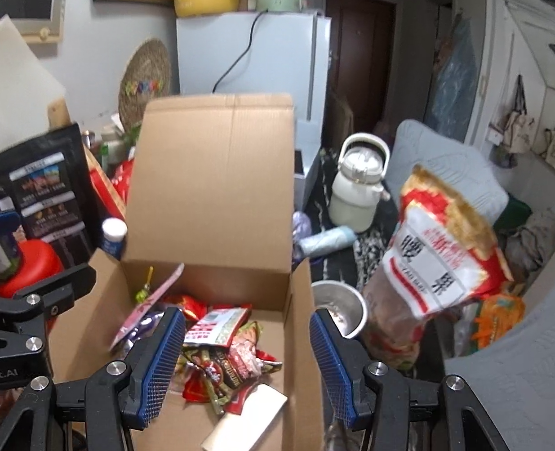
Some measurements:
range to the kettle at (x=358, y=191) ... 498 mm
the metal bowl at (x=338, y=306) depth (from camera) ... 389 mm
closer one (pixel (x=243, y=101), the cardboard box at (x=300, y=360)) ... The cardboard box at (x=300, y=360)
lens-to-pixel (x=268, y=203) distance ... 354 mm
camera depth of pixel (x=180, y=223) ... 344 mm
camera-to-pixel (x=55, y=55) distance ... 362 mm
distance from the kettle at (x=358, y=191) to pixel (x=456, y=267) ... 276 mm
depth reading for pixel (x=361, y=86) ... 3228 mm
